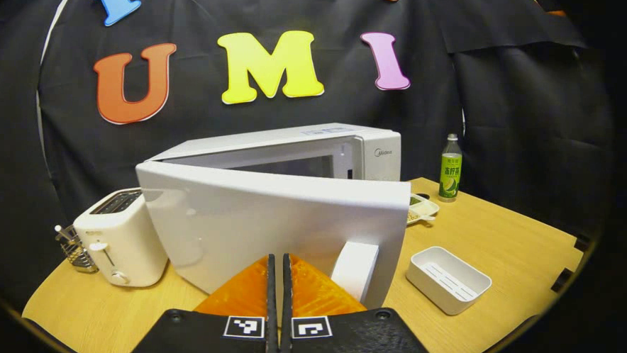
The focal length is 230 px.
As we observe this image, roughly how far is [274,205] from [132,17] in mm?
943

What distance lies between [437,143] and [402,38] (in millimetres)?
565

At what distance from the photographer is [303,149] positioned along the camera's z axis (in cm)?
34.6

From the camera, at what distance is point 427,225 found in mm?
477

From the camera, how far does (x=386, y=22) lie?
0.74 metres

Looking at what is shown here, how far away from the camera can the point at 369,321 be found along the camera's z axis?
0.07 metres

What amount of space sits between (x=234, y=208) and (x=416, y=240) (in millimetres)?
405

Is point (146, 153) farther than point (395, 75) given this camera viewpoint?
No

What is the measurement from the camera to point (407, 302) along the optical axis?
27.3 cm

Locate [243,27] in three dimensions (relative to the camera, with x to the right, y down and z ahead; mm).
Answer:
(-230, -596, 607)

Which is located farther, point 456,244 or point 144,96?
point 144,96

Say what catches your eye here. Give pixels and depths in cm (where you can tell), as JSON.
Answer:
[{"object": "white toaster", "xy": [120, 247], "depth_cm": 24.3}, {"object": "wooden table", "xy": [501, 234]}, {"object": "green-labelled bottle", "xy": [449, 168], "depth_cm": 54.3}, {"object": "plate", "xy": [420, 208], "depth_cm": 53.9}, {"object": "wire basket", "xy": [75, 252]}, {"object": "empty white rectangular tray", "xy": [448, 269], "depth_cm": 30.9}]

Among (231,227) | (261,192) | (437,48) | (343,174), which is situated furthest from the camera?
(437,48)

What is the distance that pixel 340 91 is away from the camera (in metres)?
0.78

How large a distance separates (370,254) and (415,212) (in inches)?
18.00

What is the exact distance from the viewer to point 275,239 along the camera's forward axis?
16.1 cm

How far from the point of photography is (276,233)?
15.9 cm

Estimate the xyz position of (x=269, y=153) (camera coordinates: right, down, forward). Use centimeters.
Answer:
(-6.5, -3.9, 33.2)
